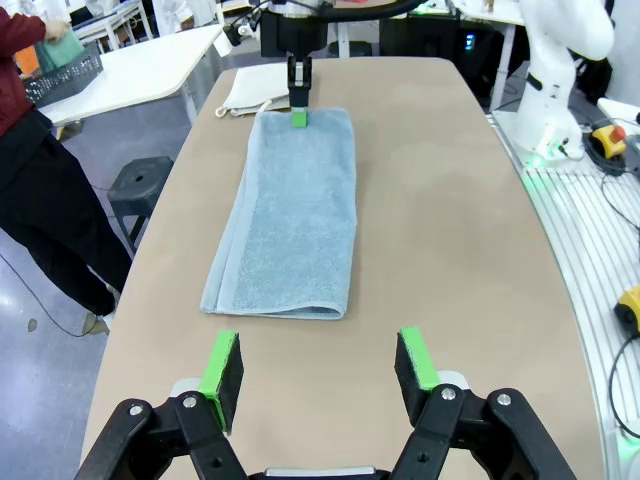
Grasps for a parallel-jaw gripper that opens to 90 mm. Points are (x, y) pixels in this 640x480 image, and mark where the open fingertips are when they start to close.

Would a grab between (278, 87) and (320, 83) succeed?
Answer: Yes

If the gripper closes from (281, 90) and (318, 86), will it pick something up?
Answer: Yes

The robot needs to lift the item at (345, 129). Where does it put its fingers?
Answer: [[283, 95], [313, 71]]

